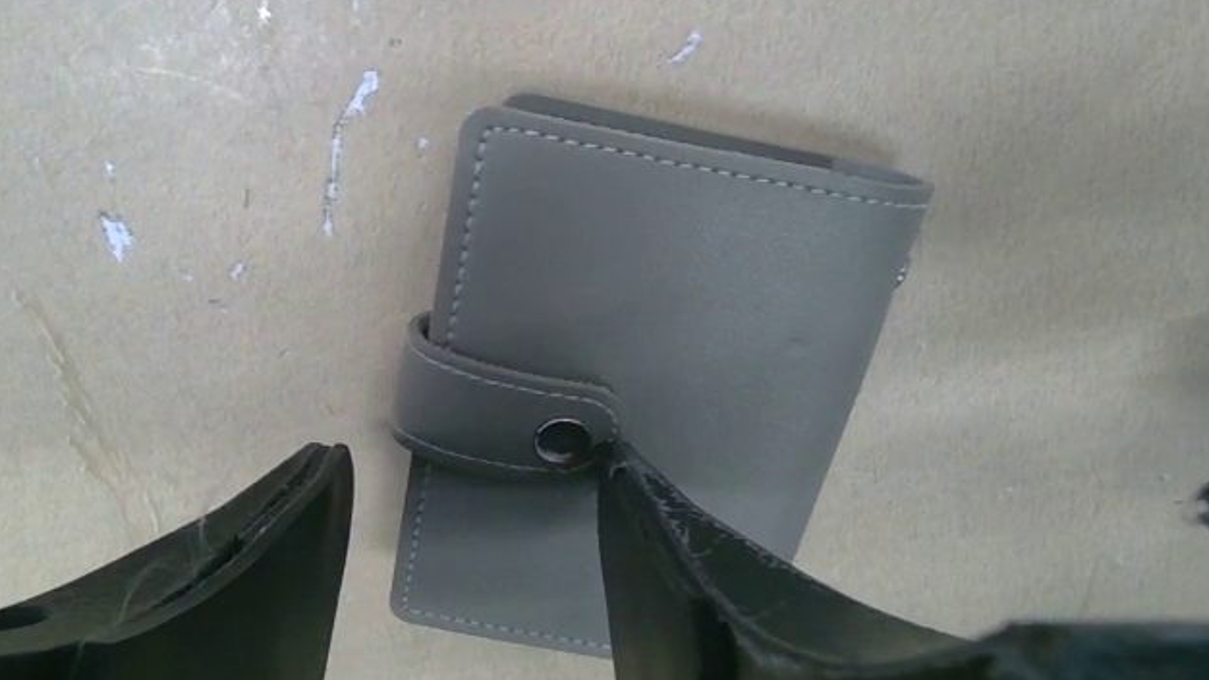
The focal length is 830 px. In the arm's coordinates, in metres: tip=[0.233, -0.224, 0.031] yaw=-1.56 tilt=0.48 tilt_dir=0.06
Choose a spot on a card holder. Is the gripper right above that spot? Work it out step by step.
Card holder: pixel (674, 255)
Where the gripper would land: (471, 461)
Error right in the image ≈ 0.033 m
Error up in the image ≈ 0.038 m
Image right, in the arm's axes = (cos(yaw), sin(yaw)) = (cos(-1.56), sin(-1.56)) = (0.011, -1.000)
Image up, in the arm's axes = (-sin(yaw), cos(yaw)) = (1.000, 0.011)
Move = error right * image right + error up * image up = 0.033 * (0.011, -1.000) + 0.038 * (1.000, 0.011) = (0.038, -0.033) m
New position = tip + move = (0.233, -0.224) + (0.038, -0.033) = (0.271, -0.257) m
Distance to move = sqrt(0.038^2 + (-0.033)^2) = 0.050 m
Lined up (within 0.02 m)? 0.050 >= 0.02, so no
